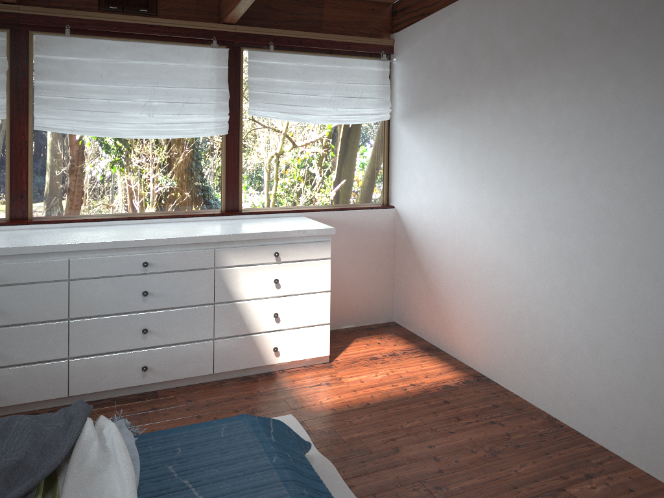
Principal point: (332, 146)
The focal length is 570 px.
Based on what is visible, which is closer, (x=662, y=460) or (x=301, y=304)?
(x=662, y=460)

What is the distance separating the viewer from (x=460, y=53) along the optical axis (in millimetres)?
3744

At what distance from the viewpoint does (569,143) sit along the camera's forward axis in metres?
2.91

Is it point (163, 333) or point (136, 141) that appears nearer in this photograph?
point (163, 333)

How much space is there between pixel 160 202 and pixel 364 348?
68.3 inches

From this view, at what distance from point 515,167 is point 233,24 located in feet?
7.10

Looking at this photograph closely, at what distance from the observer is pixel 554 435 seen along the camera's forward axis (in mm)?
2805

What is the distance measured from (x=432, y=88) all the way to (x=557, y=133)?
1.22 metres

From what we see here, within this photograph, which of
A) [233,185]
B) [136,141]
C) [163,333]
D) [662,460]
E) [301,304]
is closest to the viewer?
[662,460]

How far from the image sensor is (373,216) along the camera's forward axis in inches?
174

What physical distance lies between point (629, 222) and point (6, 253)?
3.05 metres

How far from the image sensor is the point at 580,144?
112 inches

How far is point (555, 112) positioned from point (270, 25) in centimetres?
219

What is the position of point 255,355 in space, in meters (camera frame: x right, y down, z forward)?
(-0.47, 1.27, 3.44)

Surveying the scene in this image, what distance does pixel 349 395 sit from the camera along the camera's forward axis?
3208 mm

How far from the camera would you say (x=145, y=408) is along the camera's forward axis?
3.03m

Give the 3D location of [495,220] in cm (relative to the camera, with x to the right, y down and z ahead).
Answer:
(99, 45, 342)

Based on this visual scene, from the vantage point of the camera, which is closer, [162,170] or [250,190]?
[162,170]

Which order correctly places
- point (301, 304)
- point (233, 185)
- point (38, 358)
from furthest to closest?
point (233, 185) → point (301, 304) → point (38, 358)

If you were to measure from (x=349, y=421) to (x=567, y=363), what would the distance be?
3.81 feet

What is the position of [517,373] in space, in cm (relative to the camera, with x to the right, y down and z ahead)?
(106, 130, 324)

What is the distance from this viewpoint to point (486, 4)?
3505mm

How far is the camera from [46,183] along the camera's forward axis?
11.8ft
